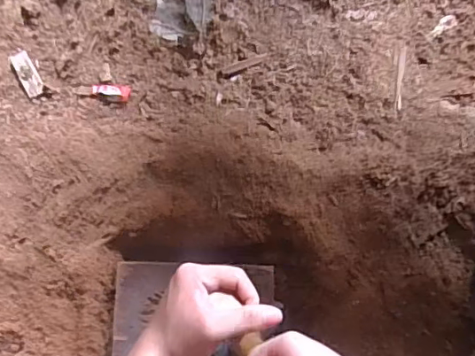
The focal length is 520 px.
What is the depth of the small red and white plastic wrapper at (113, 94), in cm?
64.2
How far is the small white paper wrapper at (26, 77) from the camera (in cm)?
65.6
